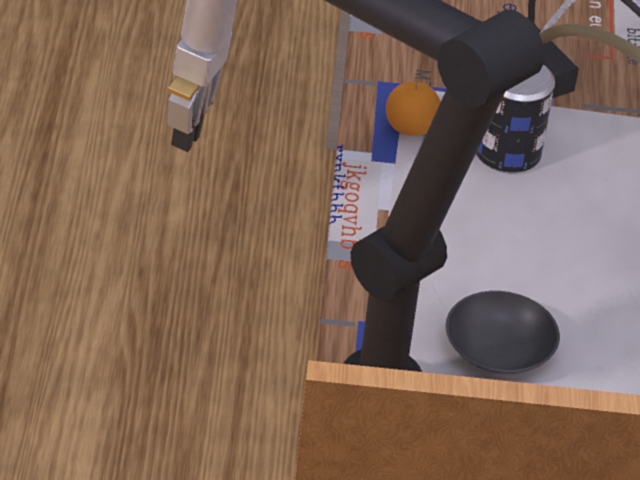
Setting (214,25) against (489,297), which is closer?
(214,25)

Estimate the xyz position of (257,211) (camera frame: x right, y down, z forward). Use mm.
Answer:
(-95, -43, 3740)

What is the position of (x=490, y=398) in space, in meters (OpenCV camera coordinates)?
(0.125, 0.116, 1.814)

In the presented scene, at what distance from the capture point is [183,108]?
7.880 feet

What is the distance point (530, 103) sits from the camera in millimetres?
2613

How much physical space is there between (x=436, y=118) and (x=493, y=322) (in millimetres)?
428

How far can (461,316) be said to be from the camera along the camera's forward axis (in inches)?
98.10

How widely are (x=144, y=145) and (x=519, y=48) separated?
72.29 inches

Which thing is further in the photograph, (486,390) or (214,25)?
(214,25)

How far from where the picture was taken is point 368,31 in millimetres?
2849

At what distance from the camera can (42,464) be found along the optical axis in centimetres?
333.3

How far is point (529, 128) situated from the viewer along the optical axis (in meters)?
2.638

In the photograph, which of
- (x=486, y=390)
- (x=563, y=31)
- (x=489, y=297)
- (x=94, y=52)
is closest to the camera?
(x=486, y=390)

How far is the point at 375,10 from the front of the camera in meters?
2.128

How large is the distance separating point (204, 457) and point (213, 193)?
54.0 centimetres

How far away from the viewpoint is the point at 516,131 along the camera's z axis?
263.8 centimetres

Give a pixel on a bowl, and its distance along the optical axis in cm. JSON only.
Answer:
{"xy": [502, 332], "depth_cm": 249.7}

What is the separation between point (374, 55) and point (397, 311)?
22.77 inches
